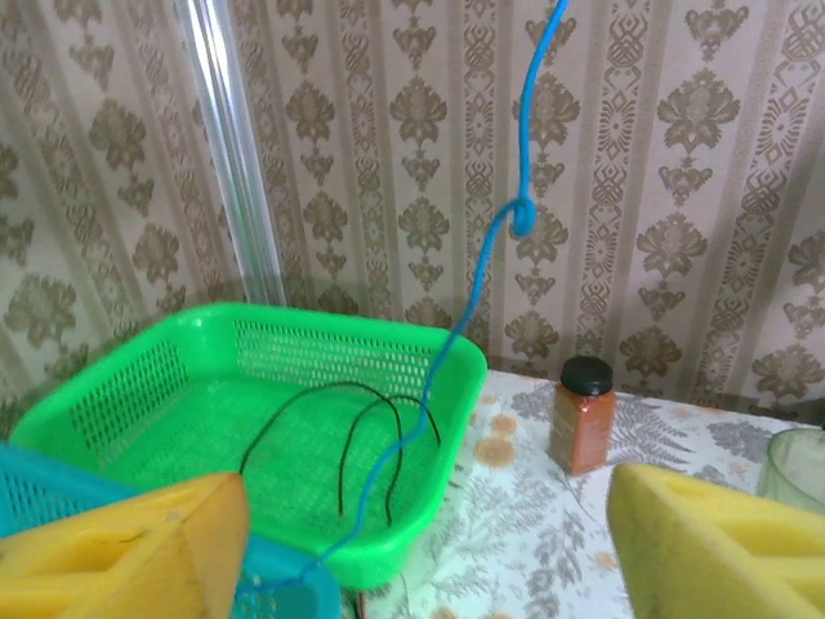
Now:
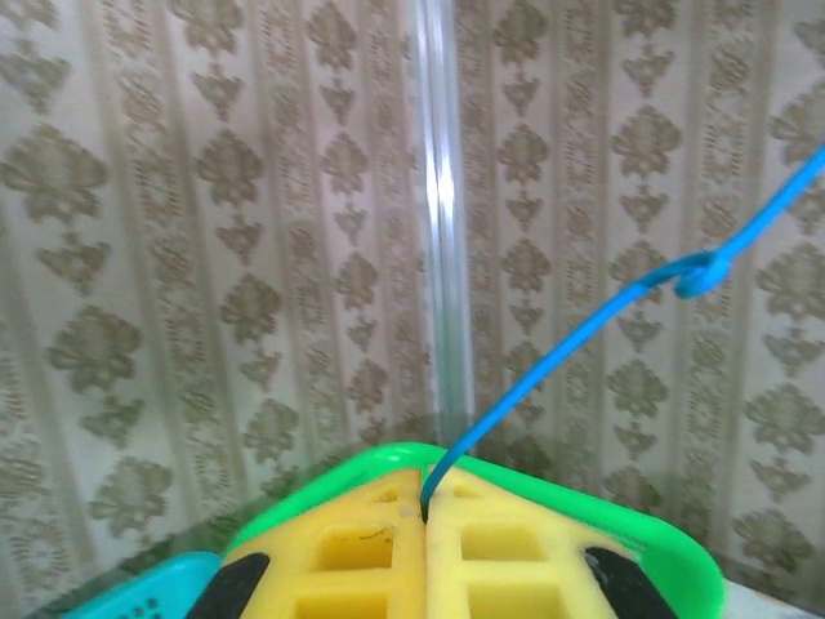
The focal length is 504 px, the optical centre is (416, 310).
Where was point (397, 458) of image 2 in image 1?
[201, 321]
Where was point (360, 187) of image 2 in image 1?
[98, 15]
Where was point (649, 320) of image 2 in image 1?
[428, 158]
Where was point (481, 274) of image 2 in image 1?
[267, 124]
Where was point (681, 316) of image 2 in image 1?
[455, 151]
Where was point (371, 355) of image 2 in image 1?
[155, 219]
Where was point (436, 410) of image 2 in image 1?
[241, 274]
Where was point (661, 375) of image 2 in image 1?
[443, 210]
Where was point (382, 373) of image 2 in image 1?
[171, 238]
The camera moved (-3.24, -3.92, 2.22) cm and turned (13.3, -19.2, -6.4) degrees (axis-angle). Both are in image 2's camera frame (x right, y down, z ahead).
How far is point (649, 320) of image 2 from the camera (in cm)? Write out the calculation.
Match in image 1: (428, 158)
Lens distortion: small
Without the rotation = (428, 158) rotated by (-13.3, 19.2, 6.4) degrees = (612, 286)
Shift in x = 612 − 649 = -37 px
Pixels from centre = 612 − 416 = 196 px
Depth = (focal length × move right − pixels from centre × move ahead) ÷ shift = (504 × (-3.24) − 196 × 2.22) ÷ (-37) = (-1632.96 − 435.12) ÷ (-37) = -2068.08 ÷ (-37) = 55.9 cm
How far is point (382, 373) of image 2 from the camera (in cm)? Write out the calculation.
Match in image 1: (171, 238)
Lens distortion: small
Without the rotation = (171, 238) rotated by (-13.3, 19.2, 6.4) degrees = (360, 342)
Shift in y = 342 − 373 = -31 px
Pixels from centre = 342 − 310 = 32 px
Depth = (focal length × move down − pixels from centre × move ahead) ÷ shift = (504 × (-3.92) − 32 × 2.22) ÷ (-31) = (-1975.68 − 71.04) ÷ (-31) = -2046.72 ÷ (-31) = 66.0 cm
